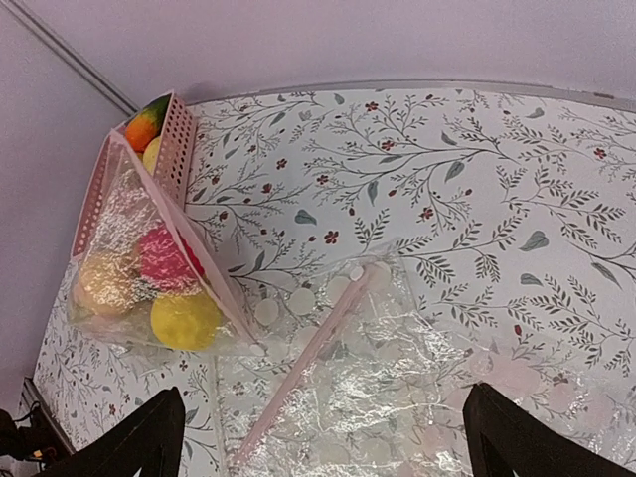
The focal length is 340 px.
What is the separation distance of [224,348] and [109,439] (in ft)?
1.01

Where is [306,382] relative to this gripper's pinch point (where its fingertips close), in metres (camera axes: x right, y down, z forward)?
(-0.014, 0.093, 0.226)

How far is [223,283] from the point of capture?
0.33 m

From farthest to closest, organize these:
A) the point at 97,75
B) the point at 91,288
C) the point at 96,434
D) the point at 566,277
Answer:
the point at 97,75 > the point at 96,434 > the point at 91,288 > the point at 566,277

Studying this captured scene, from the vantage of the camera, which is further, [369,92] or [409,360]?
[369,92]

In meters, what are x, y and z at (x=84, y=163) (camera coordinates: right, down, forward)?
(-0.569, -0.178, 0.673)

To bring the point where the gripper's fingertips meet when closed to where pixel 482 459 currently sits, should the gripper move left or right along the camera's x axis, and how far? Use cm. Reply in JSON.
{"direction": "right", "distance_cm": 4.7}

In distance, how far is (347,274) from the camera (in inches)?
13.76

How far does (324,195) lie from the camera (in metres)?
0.40

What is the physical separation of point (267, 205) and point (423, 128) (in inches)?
8.66

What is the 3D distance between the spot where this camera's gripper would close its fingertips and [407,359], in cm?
22.2

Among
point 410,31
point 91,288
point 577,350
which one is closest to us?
point 577,350

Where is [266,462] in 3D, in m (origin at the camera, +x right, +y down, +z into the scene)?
(-0.055, 0.236, 0.297)

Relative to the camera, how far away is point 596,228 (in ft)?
0.85

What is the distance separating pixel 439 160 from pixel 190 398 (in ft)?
1.35

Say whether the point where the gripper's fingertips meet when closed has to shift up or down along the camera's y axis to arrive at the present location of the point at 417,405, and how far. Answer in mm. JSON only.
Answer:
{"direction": "down", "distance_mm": 99}

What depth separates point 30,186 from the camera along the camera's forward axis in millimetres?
556

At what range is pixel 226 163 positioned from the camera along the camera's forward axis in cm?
50.5

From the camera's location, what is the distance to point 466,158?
0.35 m

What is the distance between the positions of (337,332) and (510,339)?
16.6 cm

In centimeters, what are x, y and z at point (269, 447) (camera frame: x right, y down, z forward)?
(-5.2, 22.0, 30.4)

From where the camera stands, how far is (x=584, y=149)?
29.1cm

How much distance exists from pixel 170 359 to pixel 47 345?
1.441 ft

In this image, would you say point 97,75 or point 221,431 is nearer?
point 221,431

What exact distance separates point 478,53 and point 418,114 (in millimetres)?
118

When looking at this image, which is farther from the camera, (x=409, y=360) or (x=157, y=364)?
(x=157, y=364)

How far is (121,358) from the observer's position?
1.437ft
